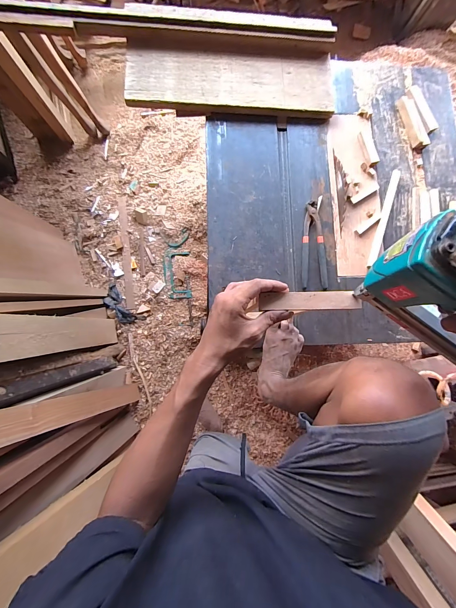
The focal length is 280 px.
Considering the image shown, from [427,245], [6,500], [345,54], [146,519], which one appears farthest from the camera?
[345,54]

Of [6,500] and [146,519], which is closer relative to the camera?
[146,519]

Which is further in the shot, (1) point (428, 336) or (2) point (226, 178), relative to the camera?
(2) point (226, 178)

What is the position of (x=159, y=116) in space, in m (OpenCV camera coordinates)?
(-0.369, -1.005, 1.502)

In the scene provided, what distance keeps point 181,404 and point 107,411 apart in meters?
0.848

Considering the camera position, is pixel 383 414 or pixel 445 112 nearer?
pixel 383 414

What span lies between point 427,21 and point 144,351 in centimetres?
255.6

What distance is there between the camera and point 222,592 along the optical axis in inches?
9.65

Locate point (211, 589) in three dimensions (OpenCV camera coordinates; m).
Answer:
(-0.015, 0.254, 0.249)

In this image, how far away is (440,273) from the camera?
0.214 meters

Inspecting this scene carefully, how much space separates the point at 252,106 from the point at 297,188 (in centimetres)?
24.6

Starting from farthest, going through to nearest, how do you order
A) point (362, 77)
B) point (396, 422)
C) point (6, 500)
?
point (362, 77), point (6, 500), point (396, 422)

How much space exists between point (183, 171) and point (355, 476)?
1.463m

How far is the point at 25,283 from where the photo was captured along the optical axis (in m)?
0.817

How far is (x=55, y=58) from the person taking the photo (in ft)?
3.484

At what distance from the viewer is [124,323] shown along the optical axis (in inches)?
51.14

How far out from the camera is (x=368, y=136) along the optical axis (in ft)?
2.521

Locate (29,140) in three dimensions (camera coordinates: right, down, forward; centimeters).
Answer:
(-105.3, -86.8, 148.6)

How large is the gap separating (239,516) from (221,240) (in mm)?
542

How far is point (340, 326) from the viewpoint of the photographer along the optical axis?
69.4 cm

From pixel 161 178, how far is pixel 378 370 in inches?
54.78

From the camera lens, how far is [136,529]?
0.311m

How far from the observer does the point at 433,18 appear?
5.583 feet
